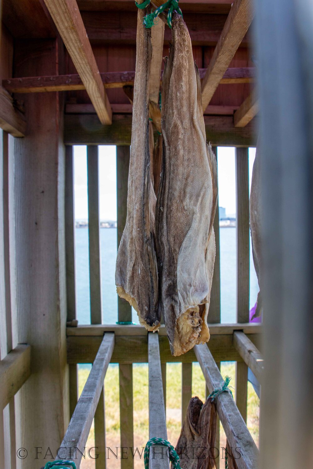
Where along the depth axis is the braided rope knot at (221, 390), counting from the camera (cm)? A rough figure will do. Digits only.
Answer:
119
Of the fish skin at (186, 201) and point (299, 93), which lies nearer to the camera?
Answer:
point (299, 93)
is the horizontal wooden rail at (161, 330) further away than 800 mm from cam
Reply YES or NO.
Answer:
YES
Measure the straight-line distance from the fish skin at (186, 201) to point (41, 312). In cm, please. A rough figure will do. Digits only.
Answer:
88
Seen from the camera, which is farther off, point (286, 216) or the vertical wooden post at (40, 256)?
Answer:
vertical wooden post at (40, 256)
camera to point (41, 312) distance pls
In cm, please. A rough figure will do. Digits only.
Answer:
150
